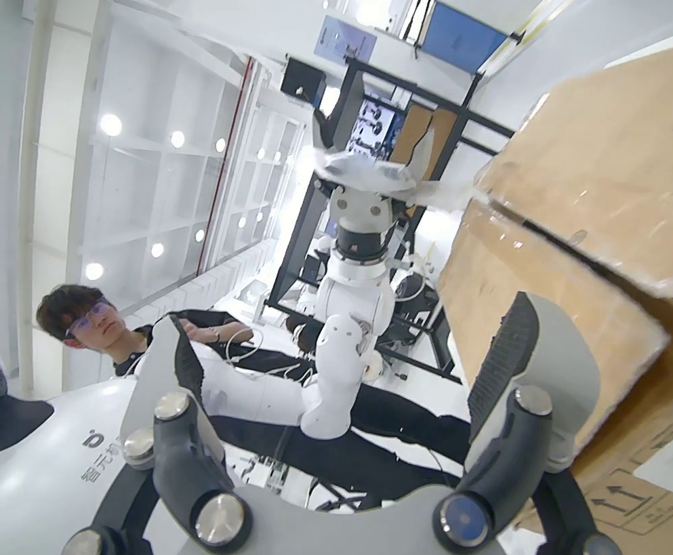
How far does point (x=594, y=484) sit from point (x=638, y=64)? Answer in cm.
About 23.8cm, straight-line.
distance camera point (x=638, y=64)
Answer in cm.
Maybe 17.9cm.
In terms of distance from the camera, does point (x=442, y=150) exceed point (x=458, y=301)?
yes
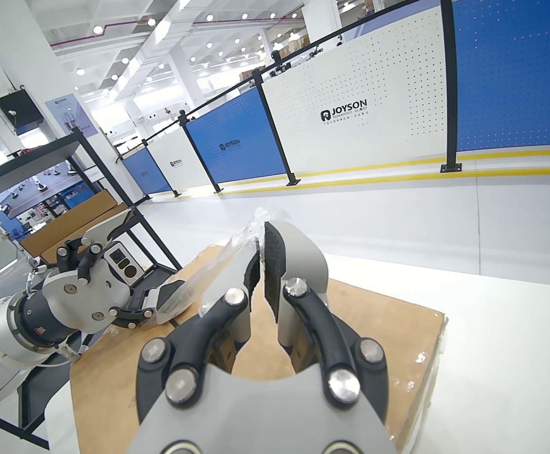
How far does point (x=216, y=176) sit from point (x=181, y=152)? Answer in cm.
About 65.0cm, straight-line.
distance camera point (x=265, y=354)
Answer in cm.
Maybe 18.2cm.
In terms of distance from the camera, does point (x=477, y=237) exceed point (x=34, y=236)?
yes
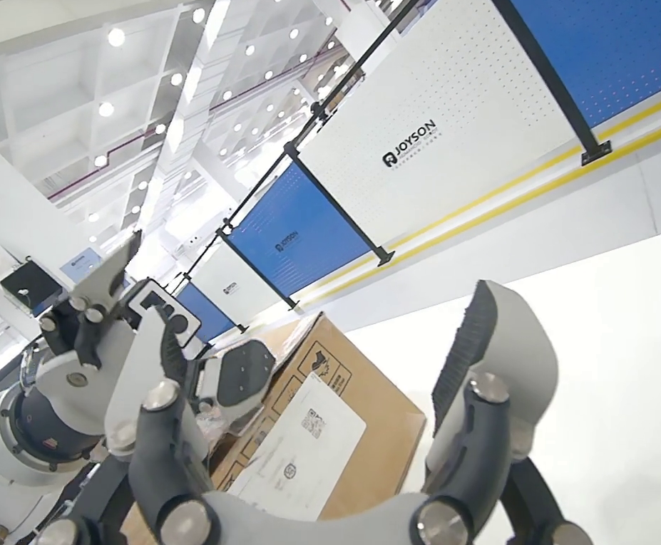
How far does point (x=465, y=516) sit from point (x=462, y=172)? Answer in cm.
About 226.5cm, straight-line.
distance camera point (x=465, y=516)
Answer in cm.
Maybe 5.9cm.
In terms of distance from the camera, does point (x=462, y=172) exceed point (x=291, y=243)?
no
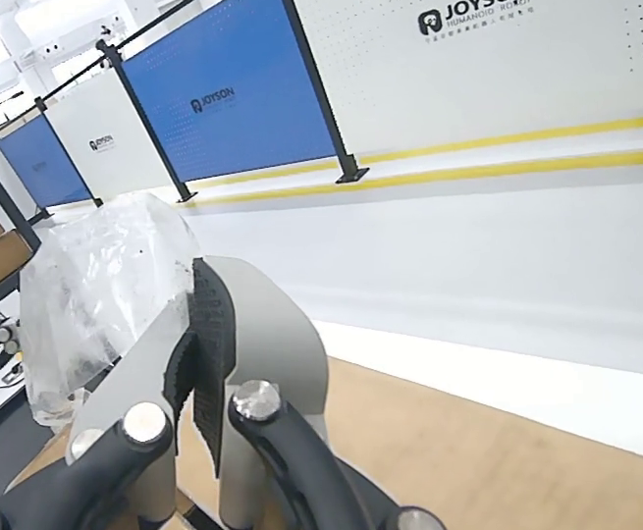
How far does point (x=292, y=142) sit from point (x=154, y=73)? Answer in cm.
About 98.9cm, straight-line.
distance camera point (x=501, y=97)
Answer in cm.
Maybe 204.9cm.
In terms of distance from the camera, does point (x=292, y=142) exceed point (x=111, y=189)?
no
